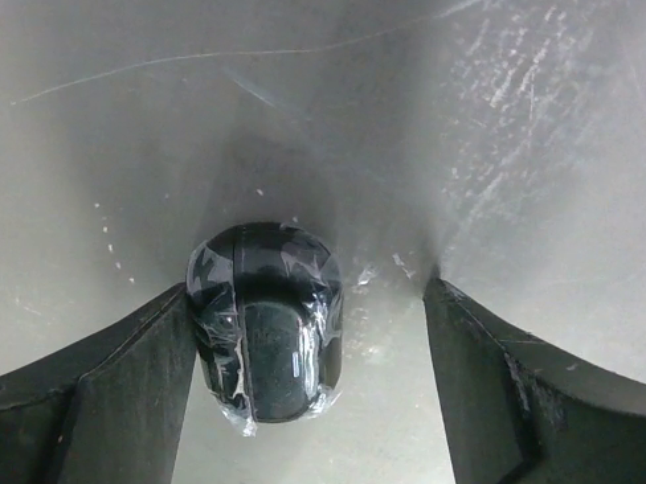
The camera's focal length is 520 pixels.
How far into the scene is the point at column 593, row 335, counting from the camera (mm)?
Approximately 164 millimeters
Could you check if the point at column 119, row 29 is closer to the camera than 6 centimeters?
Nope
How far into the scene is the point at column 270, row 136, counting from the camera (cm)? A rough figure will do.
Approximately 12 centimeters
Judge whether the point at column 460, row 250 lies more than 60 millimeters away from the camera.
Yep
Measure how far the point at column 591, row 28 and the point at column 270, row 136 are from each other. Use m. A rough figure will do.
Approximately 0.07 meters
